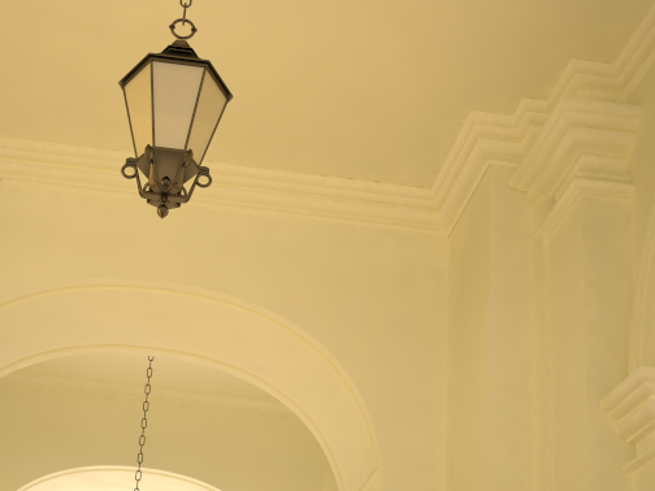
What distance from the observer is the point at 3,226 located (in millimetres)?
8708

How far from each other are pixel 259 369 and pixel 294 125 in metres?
2.17

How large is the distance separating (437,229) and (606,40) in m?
2.08

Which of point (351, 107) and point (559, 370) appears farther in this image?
point (351, 107)

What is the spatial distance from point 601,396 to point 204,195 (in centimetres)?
360

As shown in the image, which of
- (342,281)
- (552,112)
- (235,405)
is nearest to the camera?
(552,112)

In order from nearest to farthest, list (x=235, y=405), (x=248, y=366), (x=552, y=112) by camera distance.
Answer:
(x=552, y=112)
(x=248, y=366)
(x=235, y=405)

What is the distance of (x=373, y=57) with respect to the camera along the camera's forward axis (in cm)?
800

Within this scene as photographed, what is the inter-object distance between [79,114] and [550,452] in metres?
4.17

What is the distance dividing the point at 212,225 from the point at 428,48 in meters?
2.19

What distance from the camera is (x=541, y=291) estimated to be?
7898 millimetres

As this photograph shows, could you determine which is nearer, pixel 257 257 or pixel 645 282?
pixel 645 282

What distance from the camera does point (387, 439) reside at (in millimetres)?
8423

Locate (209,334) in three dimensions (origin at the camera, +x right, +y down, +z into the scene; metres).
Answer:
(-0.96, 0.72, 9.42)

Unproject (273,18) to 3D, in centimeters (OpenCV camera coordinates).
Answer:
(-36, -142, 769)

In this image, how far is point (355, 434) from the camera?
8.91 metres

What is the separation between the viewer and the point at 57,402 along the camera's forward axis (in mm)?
12761

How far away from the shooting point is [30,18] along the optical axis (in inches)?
304

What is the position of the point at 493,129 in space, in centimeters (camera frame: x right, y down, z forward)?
(115, -78, 848)

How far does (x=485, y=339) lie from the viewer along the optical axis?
26.0 ft

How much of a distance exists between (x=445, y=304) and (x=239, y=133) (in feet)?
6.73

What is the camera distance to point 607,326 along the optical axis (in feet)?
23.4

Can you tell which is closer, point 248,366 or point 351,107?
point 351,107
